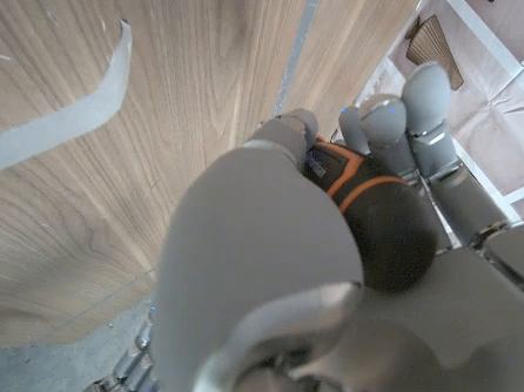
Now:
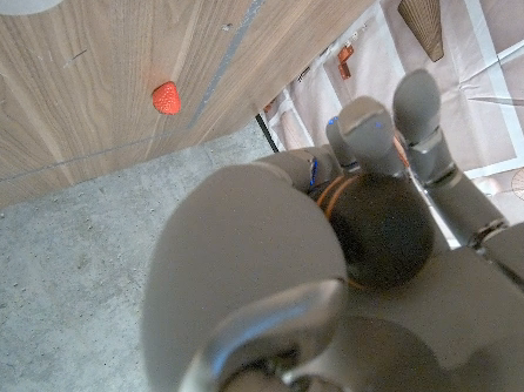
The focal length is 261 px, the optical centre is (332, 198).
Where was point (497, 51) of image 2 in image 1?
[520, 60]
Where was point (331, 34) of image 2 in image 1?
[350, 96]
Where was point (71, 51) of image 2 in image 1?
[148, 184]
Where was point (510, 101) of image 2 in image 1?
out of view
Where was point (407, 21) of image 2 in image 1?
[417, 63]
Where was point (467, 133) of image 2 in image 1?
[513, 146]
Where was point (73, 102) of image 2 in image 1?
[153, 221]
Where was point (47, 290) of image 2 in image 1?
hidden
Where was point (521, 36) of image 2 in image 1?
out of view
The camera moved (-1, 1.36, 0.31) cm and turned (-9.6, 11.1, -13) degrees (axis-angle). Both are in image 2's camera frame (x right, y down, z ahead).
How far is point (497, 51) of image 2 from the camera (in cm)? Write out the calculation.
Match in image 1: (520, 60)
Lens distortion: small, but non-square pixels can throw off triangulation
Estimated depth ≈ 39.8 cm
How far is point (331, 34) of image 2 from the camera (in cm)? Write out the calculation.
Match in image 1: (350, 96)
Lens distortion: small, but non-square pixels can throw off triangulation
Estimated depth ≈ 55.7 cm
